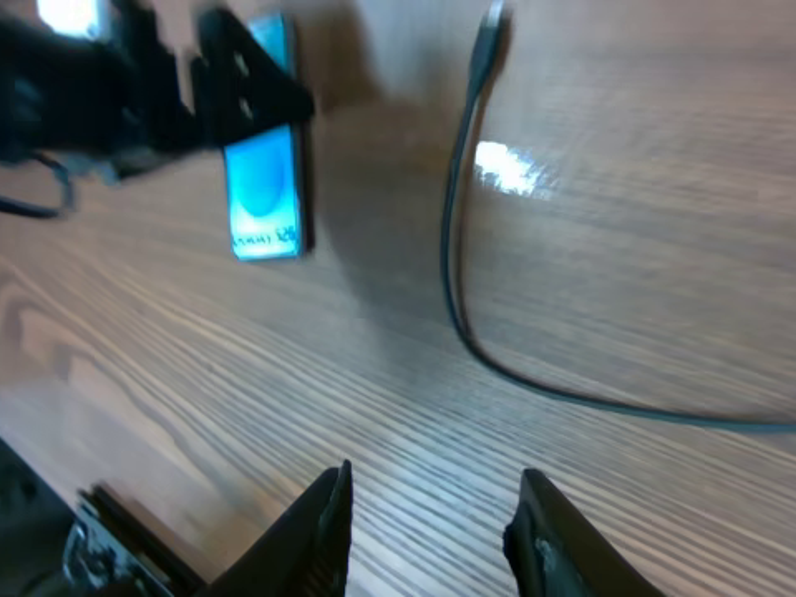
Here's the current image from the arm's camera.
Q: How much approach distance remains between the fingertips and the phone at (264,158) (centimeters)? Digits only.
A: 26.1
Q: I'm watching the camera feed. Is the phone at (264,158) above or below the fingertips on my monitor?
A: above
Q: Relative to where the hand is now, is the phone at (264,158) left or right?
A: left
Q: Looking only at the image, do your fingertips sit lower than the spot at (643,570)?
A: no
